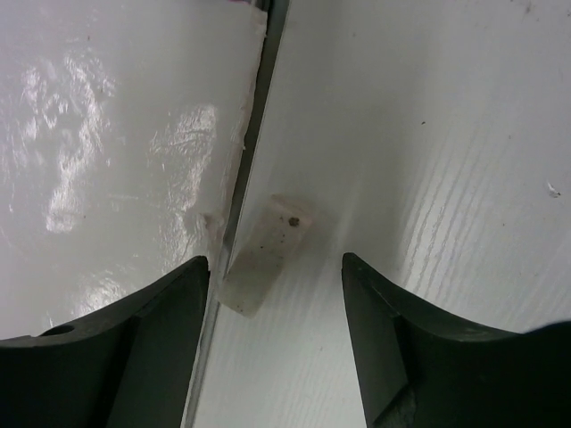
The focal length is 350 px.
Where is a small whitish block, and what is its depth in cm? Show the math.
Position in the image: (268, 254)
Edges: (231, 307), (294, 202)
Span in the image = √((294 - 231)² + (307 - 202)²) = 122 px
Actual span ≈ 5.6 cm
Distance = focal length × actual span / span in the image = 350 × 5.6 / 122 = 16.1 cm
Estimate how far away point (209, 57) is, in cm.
13.7
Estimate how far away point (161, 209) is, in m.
0.160
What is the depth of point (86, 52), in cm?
14.6
